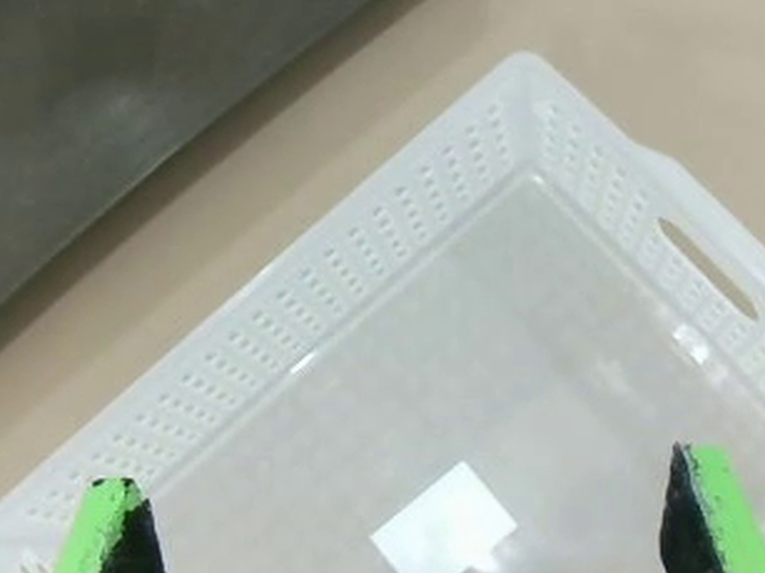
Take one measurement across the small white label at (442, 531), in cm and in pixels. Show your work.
Actual span ≈ 3.6 cm
Endpoints: (416, 500), (472, 567)
Span in the image = √((472 − 416)² + (567 − 500)²) = 87 px
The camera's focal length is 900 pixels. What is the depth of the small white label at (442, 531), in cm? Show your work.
Depth = focal length × actual span / span in the image = 900 × 3.6 / 87 = 37.2 cm
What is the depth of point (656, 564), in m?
0.346
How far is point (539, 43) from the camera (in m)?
0.418
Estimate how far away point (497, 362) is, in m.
0.379
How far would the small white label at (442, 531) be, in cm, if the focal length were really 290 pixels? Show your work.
Depth = focal length × actual span / span in the image = 290 × 3.6 / 87 = 12.0 cm
